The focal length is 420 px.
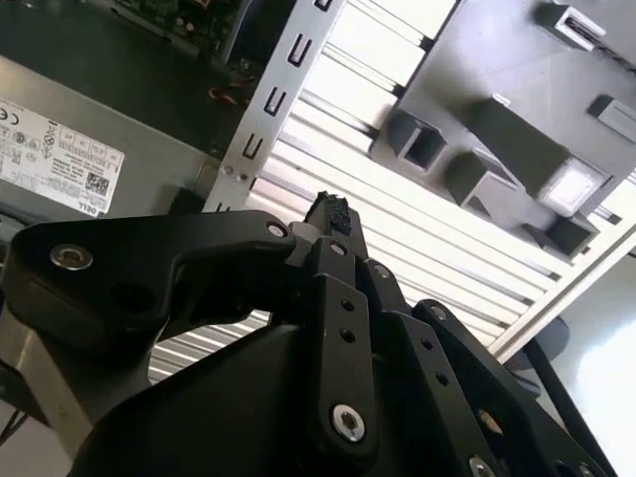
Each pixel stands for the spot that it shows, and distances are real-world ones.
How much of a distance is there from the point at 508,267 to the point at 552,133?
14.6 centimetres

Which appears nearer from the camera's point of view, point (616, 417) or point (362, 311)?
point (362, 311)

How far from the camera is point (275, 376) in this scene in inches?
2.90

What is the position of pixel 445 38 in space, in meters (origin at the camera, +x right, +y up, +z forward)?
(0.096, 0.150, 0.307)

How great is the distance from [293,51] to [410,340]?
0.394 ft

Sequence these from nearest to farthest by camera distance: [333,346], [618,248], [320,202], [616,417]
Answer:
[333,346] → [320,202] → [618,248] → [616,417]

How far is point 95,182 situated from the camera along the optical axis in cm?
20.6

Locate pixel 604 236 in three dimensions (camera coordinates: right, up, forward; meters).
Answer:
(0.286, 0.002, 0.409)

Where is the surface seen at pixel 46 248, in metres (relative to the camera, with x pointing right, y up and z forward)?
(-0.046, -0.002, 0.070)

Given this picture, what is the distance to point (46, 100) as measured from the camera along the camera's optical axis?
184 millimetres

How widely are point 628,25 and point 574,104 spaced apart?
0.060 metres

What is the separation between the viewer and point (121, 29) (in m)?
0.280

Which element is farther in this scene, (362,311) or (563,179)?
(563,179)

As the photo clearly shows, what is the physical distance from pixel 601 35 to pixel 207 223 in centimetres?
32.1

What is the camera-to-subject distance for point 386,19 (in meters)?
0.304

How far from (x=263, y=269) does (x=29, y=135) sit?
0.159 meters

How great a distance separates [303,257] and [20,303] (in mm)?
66

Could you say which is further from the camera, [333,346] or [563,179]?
[563,179]

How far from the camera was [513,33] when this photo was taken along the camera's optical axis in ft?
0.999

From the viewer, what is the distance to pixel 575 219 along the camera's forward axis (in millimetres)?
346

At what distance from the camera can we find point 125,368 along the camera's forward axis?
0.226ft

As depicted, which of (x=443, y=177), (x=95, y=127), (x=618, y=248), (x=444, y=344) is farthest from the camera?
(x=618, y=248)

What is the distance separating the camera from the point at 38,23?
0.716 feet
